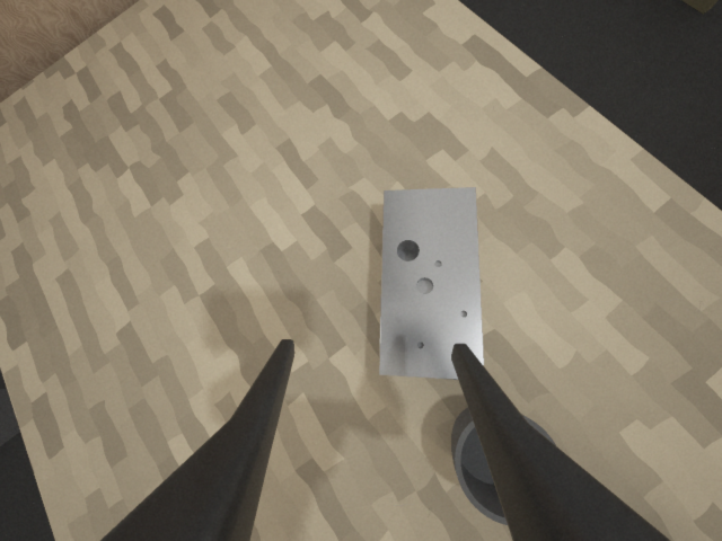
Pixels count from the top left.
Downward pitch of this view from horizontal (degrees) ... 75
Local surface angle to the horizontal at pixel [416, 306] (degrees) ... 0
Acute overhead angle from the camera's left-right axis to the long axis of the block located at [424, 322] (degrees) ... 88
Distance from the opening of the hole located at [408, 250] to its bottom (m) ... 0.025
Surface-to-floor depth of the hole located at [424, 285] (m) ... 0.009
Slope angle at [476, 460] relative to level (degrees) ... 0
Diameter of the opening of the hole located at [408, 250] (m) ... 0.016
